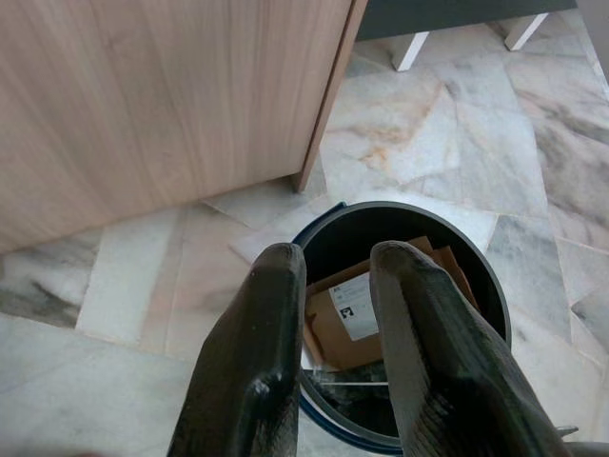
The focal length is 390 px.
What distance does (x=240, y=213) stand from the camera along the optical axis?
2.541 ft

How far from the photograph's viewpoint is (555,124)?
103.7 cm

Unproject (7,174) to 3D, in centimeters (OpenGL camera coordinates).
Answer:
(-34.1, 6.1, -43.6)

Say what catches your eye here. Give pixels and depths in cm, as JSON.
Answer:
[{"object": "white label", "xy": [357, 315], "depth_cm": 59.5}]

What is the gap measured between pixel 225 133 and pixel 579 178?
92.7cm

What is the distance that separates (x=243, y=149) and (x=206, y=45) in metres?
0.205

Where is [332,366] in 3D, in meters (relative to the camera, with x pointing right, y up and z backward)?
(0.041, -0.227, -0.639)

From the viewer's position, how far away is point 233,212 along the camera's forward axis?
0.773 m

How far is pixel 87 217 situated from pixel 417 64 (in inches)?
34.00

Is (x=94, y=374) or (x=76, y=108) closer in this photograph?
(x=76, y=108)

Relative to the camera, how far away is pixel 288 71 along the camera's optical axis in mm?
465

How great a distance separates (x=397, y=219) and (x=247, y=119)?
244 millimetres

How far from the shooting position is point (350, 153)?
0.875 m

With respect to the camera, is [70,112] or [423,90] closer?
[70,112]

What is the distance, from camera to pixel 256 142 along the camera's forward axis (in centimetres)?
57.5

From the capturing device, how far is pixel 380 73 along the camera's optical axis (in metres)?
0.978

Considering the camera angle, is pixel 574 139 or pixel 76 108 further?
pixel 574 139

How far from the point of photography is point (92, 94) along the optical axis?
1.259 feet
